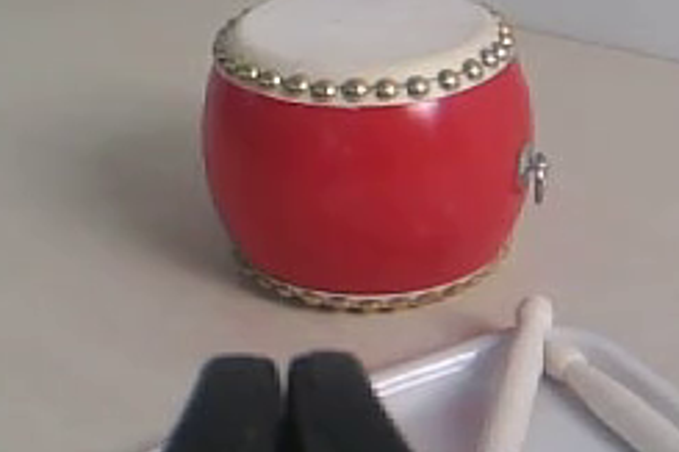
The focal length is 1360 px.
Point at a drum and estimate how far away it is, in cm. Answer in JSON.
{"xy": [375, 164], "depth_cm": 51.7}
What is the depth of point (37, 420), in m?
0.50
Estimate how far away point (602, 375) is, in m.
0.48
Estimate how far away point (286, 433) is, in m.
0.10
